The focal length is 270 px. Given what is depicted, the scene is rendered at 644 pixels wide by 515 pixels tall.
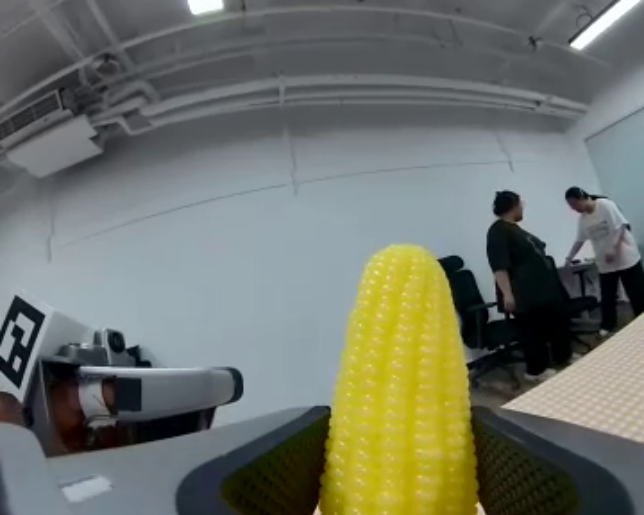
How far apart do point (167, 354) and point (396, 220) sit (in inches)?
90.79

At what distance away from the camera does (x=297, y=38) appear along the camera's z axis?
2018mm

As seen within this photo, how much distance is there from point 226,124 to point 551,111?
3.752 metres

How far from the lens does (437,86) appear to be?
2.109 m

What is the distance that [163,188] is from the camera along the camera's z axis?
2419 mm

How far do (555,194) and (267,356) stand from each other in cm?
372.6

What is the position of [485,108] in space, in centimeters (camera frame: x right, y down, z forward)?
(192.6, -193.3, 271.0)

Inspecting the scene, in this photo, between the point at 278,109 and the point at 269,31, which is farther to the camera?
the point at 278,109

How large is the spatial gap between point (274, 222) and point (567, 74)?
4289 millimetres

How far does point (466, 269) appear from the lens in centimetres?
233.6

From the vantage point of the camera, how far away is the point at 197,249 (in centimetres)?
233.5

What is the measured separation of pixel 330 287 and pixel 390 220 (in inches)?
32.17

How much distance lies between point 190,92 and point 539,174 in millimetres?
3893

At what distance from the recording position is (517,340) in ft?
5.592

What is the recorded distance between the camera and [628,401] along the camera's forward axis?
0.239m

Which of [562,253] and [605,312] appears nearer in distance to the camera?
[605,312]

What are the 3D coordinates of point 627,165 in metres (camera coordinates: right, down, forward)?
(3.498, -1.205, 1.811)

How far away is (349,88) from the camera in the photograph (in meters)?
2.136

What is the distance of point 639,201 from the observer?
1.719 meters

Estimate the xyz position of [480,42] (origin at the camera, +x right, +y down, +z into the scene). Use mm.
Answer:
(1649, -2581, 2298)
